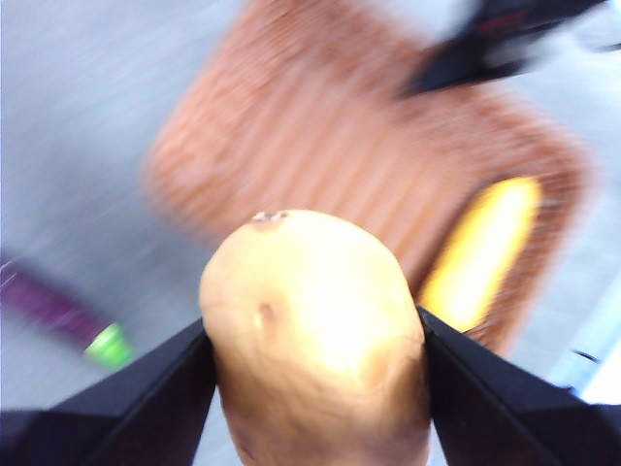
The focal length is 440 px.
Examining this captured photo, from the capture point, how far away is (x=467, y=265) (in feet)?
1.314

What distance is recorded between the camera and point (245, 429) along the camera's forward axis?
0.107 meters

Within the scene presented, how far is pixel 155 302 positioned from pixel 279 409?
331mm

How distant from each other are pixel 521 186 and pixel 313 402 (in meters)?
0.378

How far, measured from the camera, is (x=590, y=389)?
1.387 ft

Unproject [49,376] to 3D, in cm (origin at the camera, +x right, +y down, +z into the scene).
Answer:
(-22.0, 11.6, 36.1)

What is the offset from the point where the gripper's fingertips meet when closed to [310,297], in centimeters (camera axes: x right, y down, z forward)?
(-0.1, -1.3, -4.0)

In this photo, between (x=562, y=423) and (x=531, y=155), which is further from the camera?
(x=531, y=155)

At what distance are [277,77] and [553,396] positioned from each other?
1.405ft

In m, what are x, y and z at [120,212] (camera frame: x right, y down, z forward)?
(-0.192, -0.021, 0.430)

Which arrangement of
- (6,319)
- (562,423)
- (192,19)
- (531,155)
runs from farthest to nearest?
(192,19)
(531,155)
(6,319)
(562,423)

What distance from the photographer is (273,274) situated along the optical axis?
9.7 centimetres

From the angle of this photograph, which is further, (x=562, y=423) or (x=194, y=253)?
(x=194, y=253)

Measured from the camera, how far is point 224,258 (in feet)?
0.351

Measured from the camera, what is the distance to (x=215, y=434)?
36.0 cm

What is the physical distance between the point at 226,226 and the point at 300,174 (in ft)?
0.291

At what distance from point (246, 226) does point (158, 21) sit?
1.770ft

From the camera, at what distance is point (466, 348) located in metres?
0.105

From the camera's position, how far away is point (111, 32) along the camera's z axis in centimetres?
53.2

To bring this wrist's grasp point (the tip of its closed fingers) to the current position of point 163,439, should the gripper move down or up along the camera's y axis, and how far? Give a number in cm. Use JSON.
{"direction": "down", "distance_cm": 1.9}

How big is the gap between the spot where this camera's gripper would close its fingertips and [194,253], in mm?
310

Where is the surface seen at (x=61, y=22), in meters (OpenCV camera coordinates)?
(-0.307, -0.253, 0.528)

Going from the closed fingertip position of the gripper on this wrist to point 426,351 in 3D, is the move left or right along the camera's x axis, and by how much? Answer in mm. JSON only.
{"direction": "right", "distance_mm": 29}

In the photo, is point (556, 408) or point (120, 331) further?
point (120, 331)

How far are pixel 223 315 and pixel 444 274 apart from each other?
0.332 meters

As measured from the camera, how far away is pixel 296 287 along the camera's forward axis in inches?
3.70

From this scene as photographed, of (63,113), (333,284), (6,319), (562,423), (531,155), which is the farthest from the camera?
(63,113)
